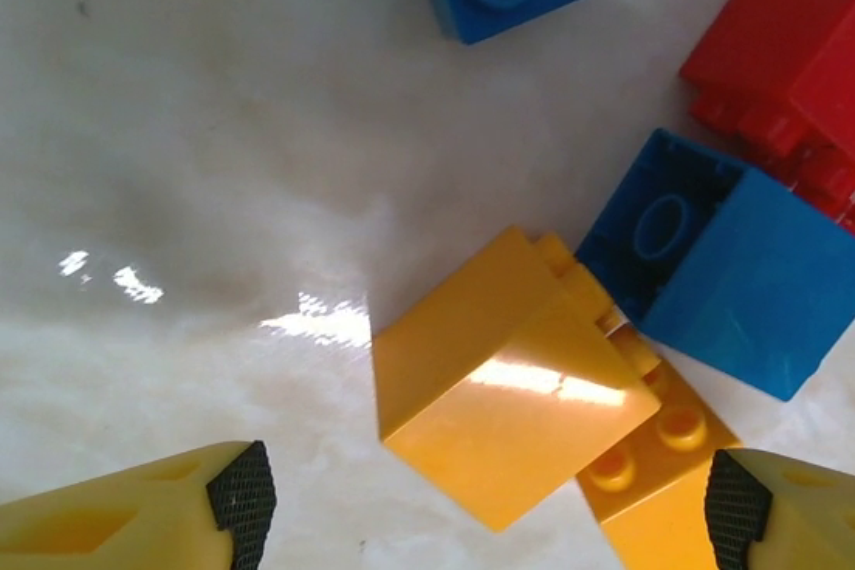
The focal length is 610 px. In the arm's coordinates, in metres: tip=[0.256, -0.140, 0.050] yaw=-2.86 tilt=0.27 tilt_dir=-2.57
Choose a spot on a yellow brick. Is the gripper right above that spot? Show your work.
Yellow brick: pixel (511, 403)
Spot straight below the gripper: (474, 432)
Offset right in the picture ~ 0.007 m
Offset up in the picture ~ 0.005 m
Picture right, in the arm's axes = (cos(yaw), sin(yaw)) = (cos(-2.86), sin(-2.86)) = (-0.961, -0.278)
Picture up, in the arm's axes = (-sin(yaw), cos(yaw)) = (0.278, -0.961)
Move = offset right * picture right + offset up * picture up = 0.007 * (-0.961, -0.278) + 0.005 * (0.278, -0.961) = (-0.005, -0.007) m
Goal = tip + move = (0.256, -0.140) + (-0.005, -0.007) = (0.251, -0.147) m
Length of the move = sqrt((-0.005)**2 + (-0.007)**2) = 0.009 m
Lined up (within 0.02 m)? 0.009 < 0.02, so yes
